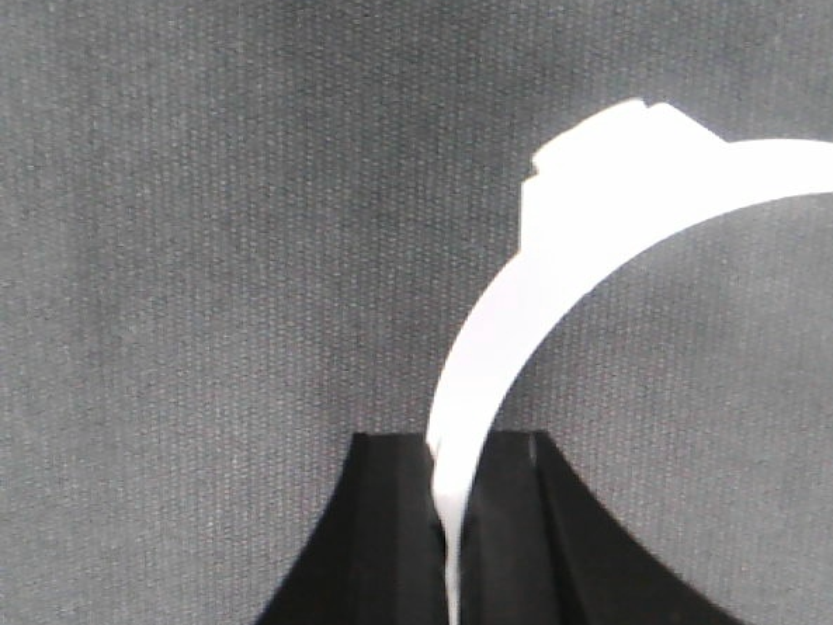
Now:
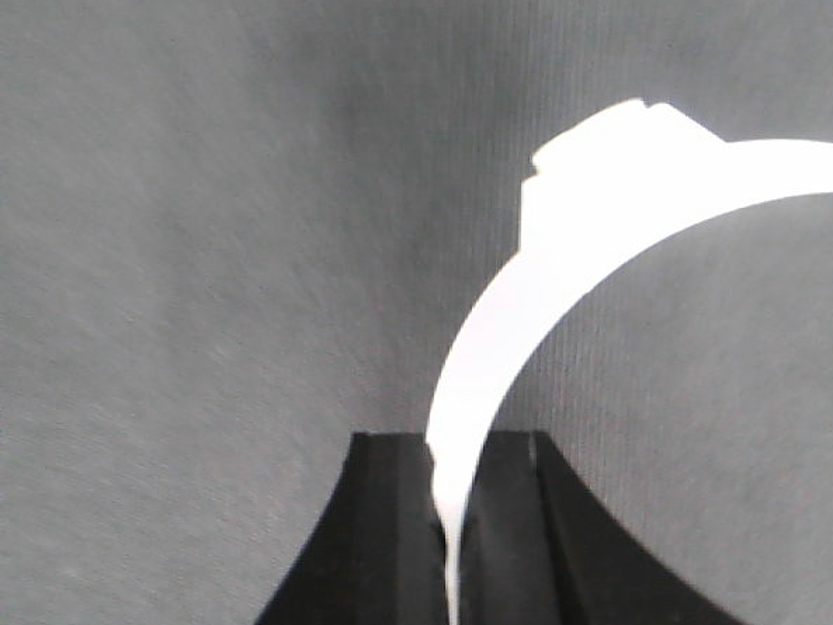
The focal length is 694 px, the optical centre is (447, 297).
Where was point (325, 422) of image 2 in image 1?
[272, 411]
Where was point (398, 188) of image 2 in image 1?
[355, 115]
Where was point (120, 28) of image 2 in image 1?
out of view
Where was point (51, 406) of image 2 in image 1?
out of view
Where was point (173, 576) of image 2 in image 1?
[97, 594]
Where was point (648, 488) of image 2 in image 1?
[668, 483]
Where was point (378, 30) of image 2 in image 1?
out of view
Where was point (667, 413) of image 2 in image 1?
[695, 395]
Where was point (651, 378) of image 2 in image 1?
[675, 353]
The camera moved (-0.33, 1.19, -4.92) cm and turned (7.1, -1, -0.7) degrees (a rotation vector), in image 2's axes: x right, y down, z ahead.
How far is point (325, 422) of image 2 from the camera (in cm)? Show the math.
In image 1: (272, 411)
Lens distortion: small
Corrected for the turn = (272, 411) rotated by (-7.1, 1, 0.7) degrees = (278, 499)
Shift in y = 499 - 422 = 77 px
Pixels from centre = 499 - 297 = 202 px
Depth = (focal length × move down - pixels from centre × move ahead) / shift = (694 × 1.19 - 202 × (-4.92)) / 77 = (825.86 - (-993.84)) / 77 = 1819.7 / 77 = 23.6 cm
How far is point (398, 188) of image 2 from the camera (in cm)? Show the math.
In image 1: (355, 115)
Lens distortion: small
Corrected for the turn = (355, 115) rotated by (-7.1, 1, 0.7) degrees = (371, 204)
Shift in x = 371 - 398 = -27 px
Pixels from centre = 371 - 447 = -76 px
Depth = (focal length × move right - pixels from centre × move ahead) / shift = (694 × (-0.33) - (-76) × (-4.92)) / (-27) = (-229.02 - 373.92) / (-27) = -602.94 / (-27) = 22.3 cm
